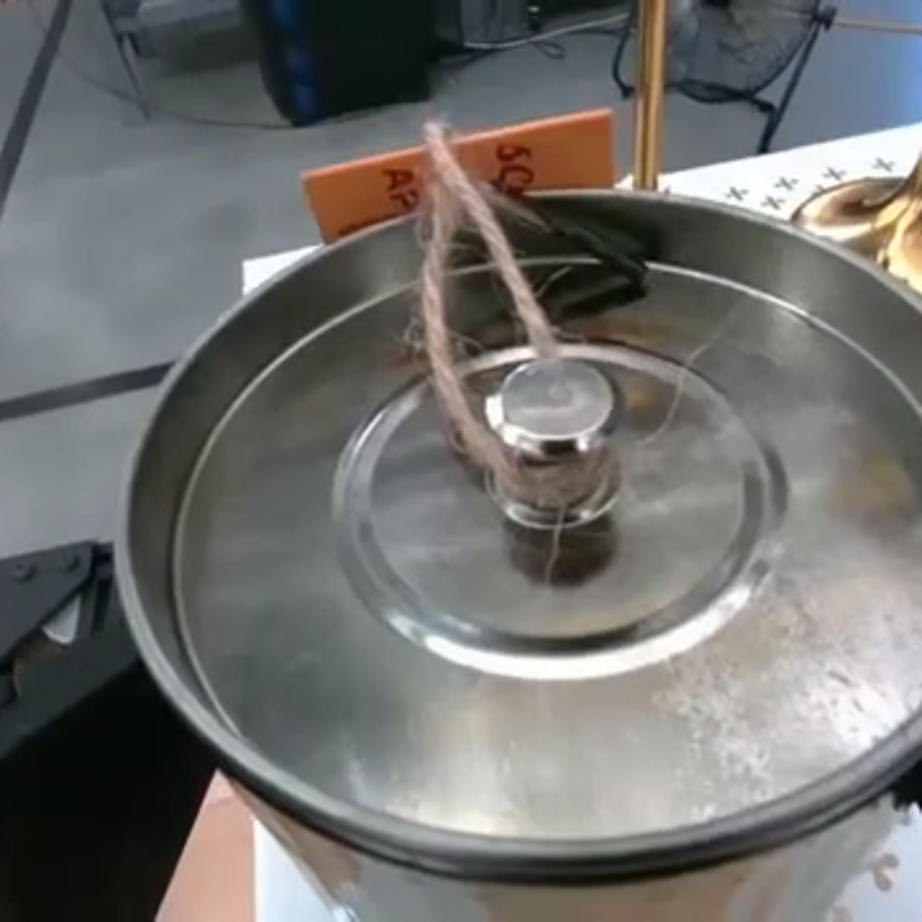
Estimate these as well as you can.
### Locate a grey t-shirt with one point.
no grey t-shirt in view

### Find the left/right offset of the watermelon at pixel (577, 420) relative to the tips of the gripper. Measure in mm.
no watermelon in view

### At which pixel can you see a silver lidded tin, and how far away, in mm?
(569, 536), 93 mm

